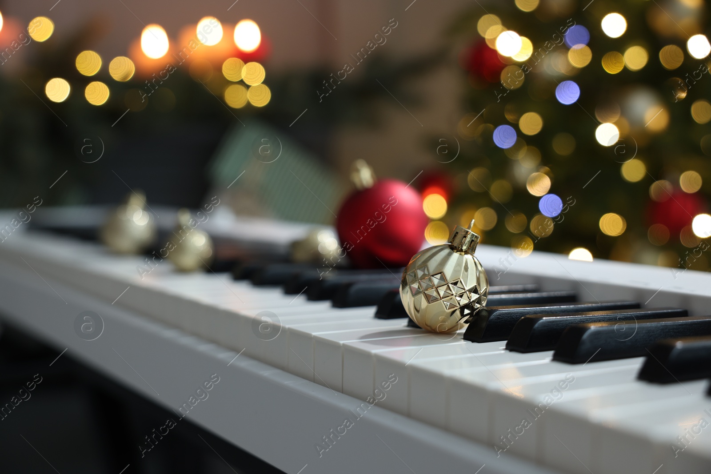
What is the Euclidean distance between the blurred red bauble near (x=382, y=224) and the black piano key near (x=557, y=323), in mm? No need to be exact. Roughly 194 millimetres.
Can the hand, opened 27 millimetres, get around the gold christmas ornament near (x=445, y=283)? No.
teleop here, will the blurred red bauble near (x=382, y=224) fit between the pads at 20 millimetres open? No.
